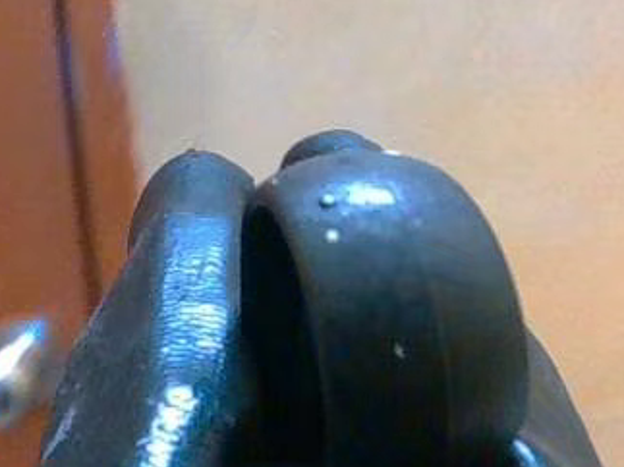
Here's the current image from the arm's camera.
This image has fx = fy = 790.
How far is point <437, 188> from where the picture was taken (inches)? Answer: 2.6 in
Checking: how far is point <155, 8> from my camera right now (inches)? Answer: 19.6 in
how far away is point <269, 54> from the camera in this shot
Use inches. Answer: 19.9 in
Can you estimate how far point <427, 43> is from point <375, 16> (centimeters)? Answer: 3.9 cm
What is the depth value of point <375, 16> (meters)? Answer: 0.511 m
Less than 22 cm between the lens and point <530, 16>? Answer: No
